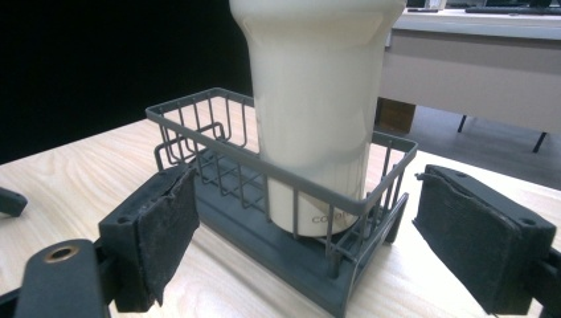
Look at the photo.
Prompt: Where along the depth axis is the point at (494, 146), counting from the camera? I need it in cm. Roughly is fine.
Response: 187 cm.

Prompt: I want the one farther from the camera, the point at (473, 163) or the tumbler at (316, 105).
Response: The point at (473, 163).

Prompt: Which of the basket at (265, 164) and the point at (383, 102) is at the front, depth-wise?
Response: The basket at (265, 164).

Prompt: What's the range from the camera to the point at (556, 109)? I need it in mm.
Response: 1299 mm.

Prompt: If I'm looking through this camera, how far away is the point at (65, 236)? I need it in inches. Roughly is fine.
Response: 11 in.

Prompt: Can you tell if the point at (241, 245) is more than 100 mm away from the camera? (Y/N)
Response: Y.

